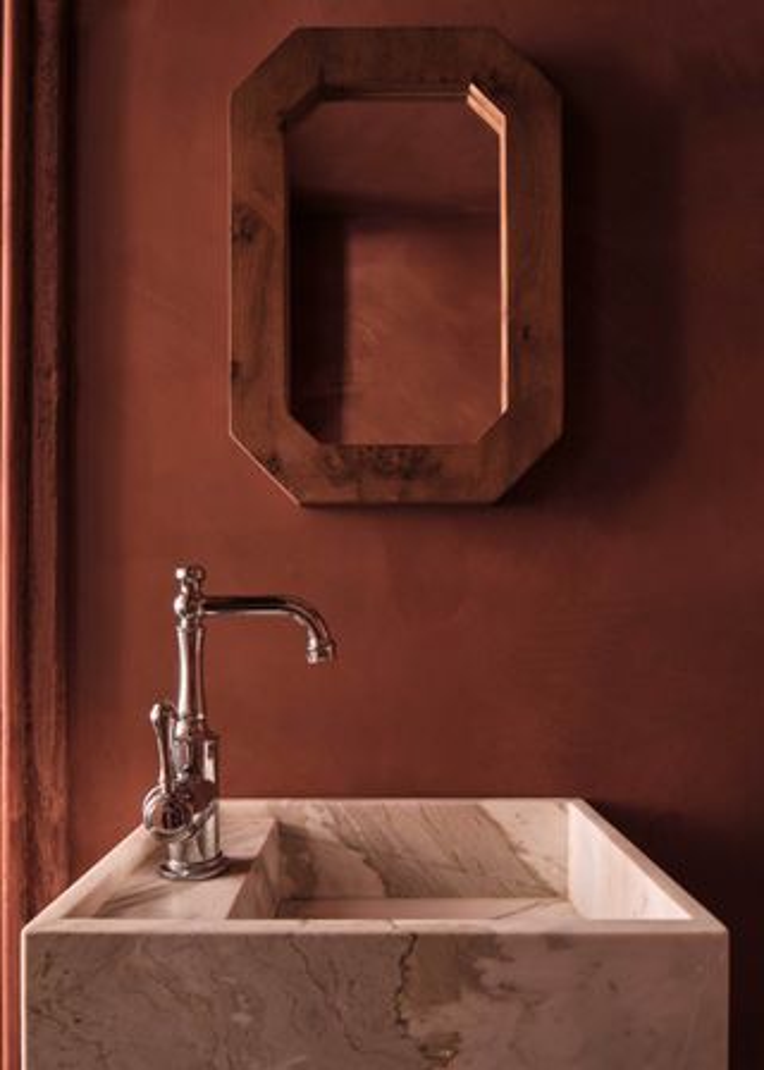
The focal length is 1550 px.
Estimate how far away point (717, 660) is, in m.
1.432
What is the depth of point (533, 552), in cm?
143.6
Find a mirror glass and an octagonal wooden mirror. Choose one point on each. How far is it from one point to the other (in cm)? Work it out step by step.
Mirror glass: pixel (395, 271), depth ≈ 142.1 cm
Octagonal wooden mirror: pixel (395, 263), depth ≈ 142.0 cm
Gap in the image plane ≈ 0.6 cm
Depth gap = 142.1 − 142.0 = 0.1 cm
Distance = √(gap in the image plane² + depth gap²) = √(0.6² + 0.1²) = 0.6 cm
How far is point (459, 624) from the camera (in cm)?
143.5
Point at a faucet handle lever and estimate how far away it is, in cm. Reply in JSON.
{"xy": [168, 791], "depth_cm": 120.5}
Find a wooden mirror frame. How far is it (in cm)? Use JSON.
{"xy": [519, 263], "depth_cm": 141.5}
